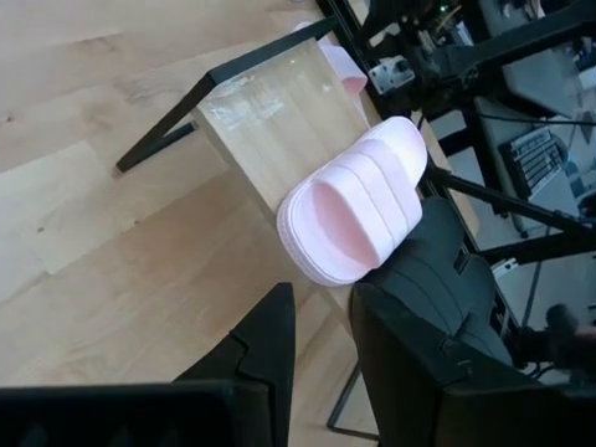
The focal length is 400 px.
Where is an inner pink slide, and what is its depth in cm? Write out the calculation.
Position in the image: (349, 216)
Edges: (330, 161), (395, 246)
Apparent size = sqrt((395 - 330)**2 + (246 - 161)**2) = 107 px
True size ~ 9.1 cm
Distance = focal length * true size / apparent size = 400 * 9.1 / 107 = 34.0 cm
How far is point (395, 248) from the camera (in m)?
0.36
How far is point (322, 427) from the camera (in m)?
0.49
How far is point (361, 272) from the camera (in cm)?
33.1
